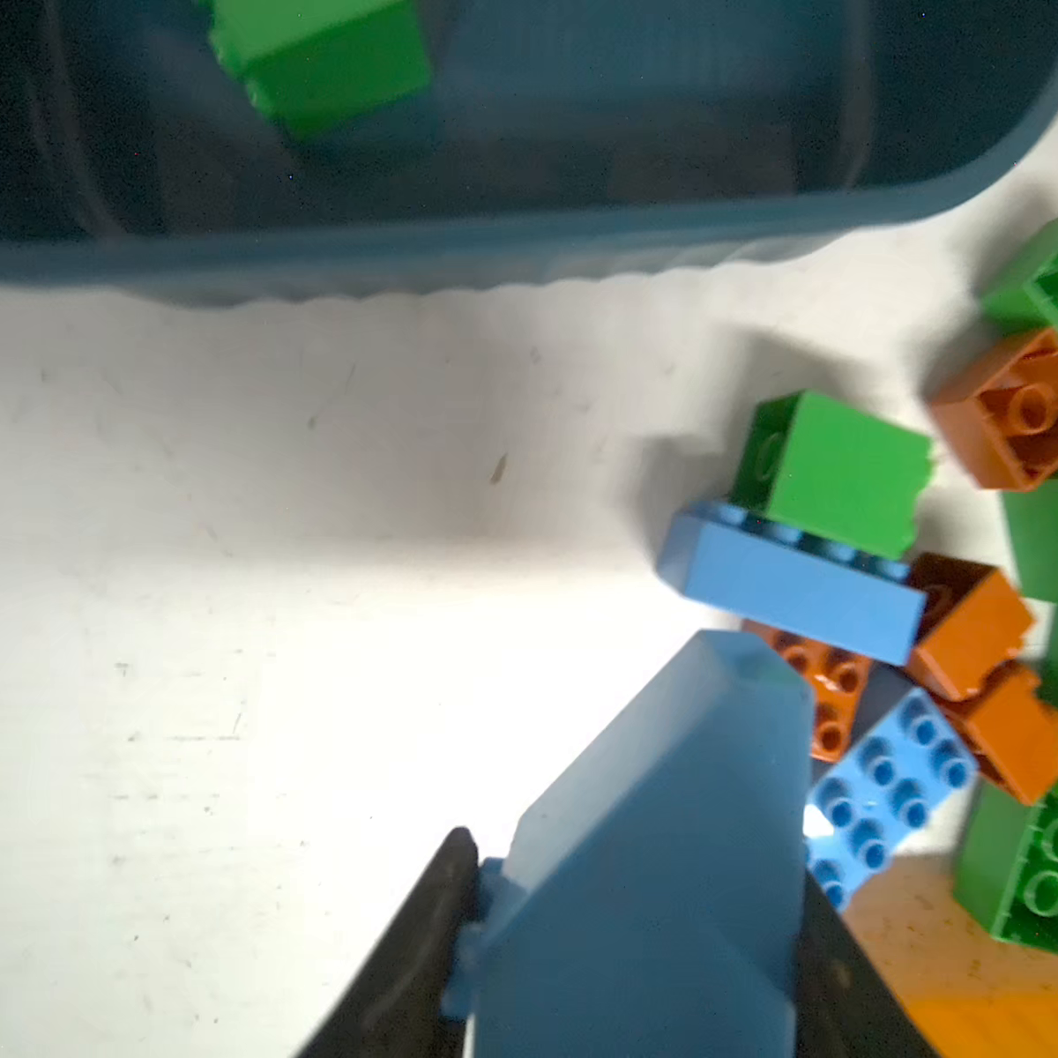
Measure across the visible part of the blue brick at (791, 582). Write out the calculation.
Real size ≈ 2.5 cm
Endpoints: (776, 627), (808, 535)
Apparent size = √((808 - 776)² + (627 - 535)²) = 97 px
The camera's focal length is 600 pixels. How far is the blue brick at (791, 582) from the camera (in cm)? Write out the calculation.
Distance = focal length × real size / apparent size = 600 × 2.5 / 97 = 15.5 cm
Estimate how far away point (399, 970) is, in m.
0.066
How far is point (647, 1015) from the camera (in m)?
0.070
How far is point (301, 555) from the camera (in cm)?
16.5
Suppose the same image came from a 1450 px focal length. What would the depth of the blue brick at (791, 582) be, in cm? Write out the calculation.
Distance = focal length × real size / apparent size = 1450 × 2.5 / 97 = 37.4 cm
